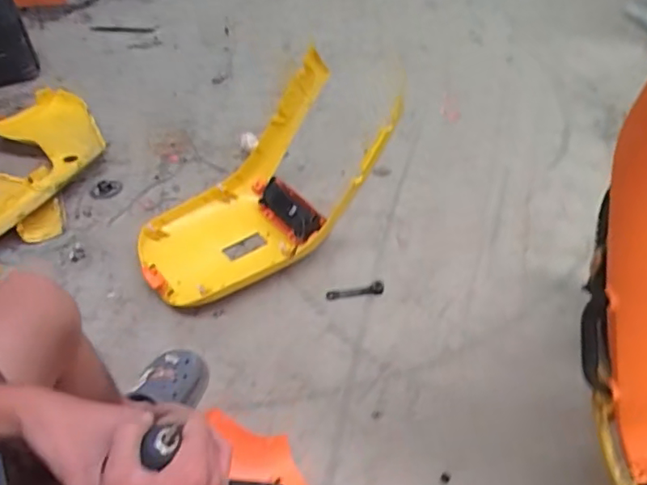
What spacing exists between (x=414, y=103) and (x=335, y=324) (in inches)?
31.52

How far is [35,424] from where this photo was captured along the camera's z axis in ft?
1.429

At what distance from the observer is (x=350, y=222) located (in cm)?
134.0

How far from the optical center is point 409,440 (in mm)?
948

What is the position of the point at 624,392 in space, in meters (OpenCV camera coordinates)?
(0.356, 0.177, 0.657)

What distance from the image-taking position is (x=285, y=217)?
127.9cm

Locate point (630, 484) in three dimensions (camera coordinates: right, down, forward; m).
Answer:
(0.367, 0.290, 0.665)

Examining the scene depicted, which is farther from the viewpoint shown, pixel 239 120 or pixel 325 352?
pixel 239 120

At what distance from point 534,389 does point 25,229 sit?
114.7 centimetres

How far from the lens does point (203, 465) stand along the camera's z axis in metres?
0.404

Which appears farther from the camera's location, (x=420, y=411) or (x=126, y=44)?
(x=126, y=44)

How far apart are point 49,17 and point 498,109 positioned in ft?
5.553

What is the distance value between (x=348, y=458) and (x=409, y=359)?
9.01 inches

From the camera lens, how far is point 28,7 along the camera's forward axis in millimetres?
2115

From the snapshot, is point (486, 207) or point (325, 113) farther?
point (325, 113)

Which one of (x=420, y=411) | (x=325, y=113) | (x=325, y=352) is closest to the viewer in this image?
(x=420, y=411)

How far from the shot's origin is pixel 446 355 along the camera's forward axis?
3.547 feet

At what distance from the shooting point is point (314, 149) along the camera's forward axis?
1.488 metres

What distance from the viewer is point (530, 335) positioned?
1097 mm

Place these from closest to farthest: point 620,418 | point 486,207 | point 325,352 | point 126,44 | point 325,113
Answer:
point 620,418 → point 325,352 → point 486,207 → point 325,113 → point 126,44

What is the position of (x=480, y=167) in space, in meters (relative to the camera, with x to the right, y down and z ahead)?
(0.416, -0.198, 1.469)

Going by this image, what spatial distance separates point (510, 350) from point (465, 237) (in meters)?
0.324

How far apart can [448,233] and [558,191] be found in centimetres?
31.3
